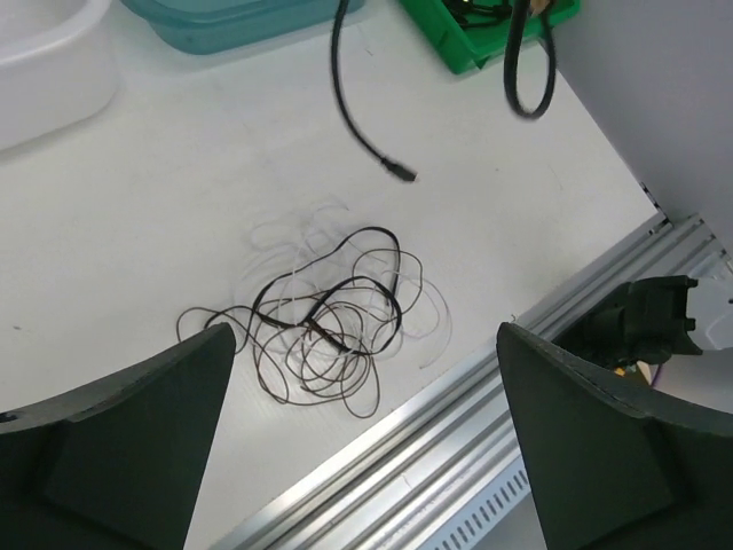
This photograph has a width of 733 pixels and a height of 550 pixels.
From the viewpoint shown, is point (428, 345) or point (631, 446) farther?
point (428, 345)

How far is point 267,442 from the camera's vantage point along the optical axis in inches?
17.86

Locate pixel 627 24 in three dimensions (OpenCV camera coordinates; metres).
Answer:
(0.386, -0.385, 0.664)

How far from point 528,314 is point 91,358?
500 millimetres

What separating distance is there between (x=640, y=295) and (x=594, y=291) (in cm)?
12.2

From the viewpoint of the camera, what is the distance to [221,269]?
486 millimetres

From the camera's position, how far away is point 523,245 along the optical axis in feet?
1.995

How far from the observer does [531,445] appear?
12.0 cm

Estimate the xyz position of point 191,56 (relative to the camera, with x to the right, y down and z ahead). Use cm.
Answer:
(-21.6, -27.5, 54.3)

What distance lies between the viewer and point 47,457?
0.065m

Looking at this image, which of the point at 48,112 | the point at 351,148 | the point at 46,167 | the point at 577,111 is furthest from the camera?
the point at 577,111

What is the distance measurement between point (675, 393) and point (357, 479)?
0.460 metres

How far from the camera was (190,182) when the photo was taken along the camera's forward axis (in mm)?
502

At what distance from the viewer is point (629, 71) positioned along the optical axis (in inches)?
27.25

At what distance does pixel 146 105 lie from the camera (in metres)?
0.511

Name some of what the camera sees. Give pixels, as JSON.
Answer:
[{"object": "thin white cord", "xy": [444, 327]}]

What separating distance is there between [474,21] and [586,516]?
0.754 m

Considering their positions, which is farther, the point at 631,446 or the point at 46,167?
the point at 46,167
